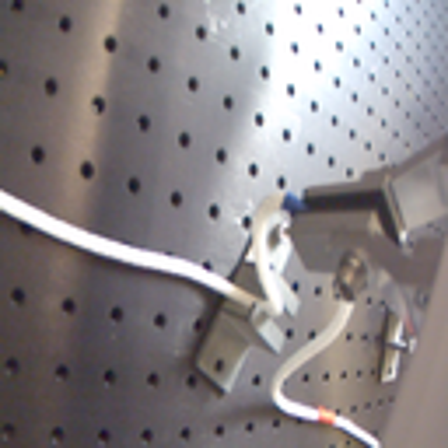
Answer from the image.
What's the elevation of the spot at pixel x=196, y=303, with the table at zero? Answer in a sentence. Its height is 0.0cm.
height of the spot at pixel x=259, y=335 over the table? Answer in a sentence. It's 2.8cm up.
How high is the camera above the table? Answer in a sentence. It's 17.4cm up.
